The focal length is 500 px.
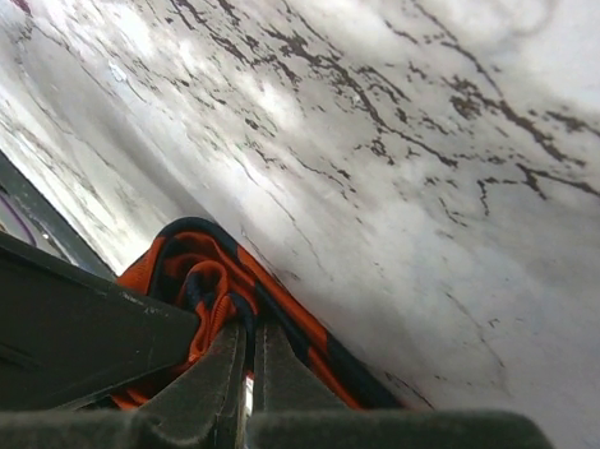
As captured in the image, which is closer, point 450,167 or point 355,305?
point 450,167

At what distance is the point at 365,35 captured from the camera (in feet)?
0.21

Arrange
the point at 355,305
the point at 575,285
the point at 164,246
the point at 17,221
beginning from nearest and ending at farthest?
the point at 575,285
the point at 355,305
the point at 164,246
the point at 17,221

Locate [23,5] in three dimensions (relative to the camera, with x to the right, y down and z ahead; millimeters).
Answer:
(-78, -62, 141)

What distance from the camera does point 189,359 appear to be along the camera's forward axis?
0.12 metres

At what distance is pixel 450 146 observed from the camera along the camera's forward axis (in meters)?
0.06

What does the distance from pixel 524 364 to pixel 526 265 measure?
0.02 meters

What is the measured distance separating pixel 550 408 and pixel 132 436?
0.240 feet

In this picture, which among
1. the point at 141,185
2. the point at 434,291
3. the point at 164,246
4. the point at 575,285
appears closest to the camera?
the point at 575,285

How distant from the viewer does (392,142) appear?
0.234 ft

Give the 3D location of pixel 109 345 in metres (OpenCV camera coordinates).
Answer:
(-0.045, 0.028, 0.114)

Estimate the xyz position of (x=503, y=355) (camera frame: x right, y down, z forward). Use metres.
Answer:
(0.033, 0.022, 0.082)

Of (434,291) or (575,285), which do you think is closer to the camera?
(575,285)

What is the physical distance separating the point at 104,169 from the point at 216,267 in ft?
0.26

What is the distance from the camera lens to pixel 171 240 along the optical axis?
0.14m

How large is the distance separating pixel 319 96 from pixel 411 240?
0.088ft

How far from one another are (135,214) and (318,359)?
0.10 meters

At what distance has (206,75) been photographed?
0.10 meters

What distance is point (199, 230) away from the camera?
0.14 metres

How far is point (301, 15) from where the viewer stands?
0.227 feet

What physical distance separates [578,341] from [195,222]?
0.10 m

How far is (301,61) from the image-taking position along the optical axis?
7.4 centimetres

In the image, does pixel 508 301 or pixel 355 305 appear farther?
pixel 355 305
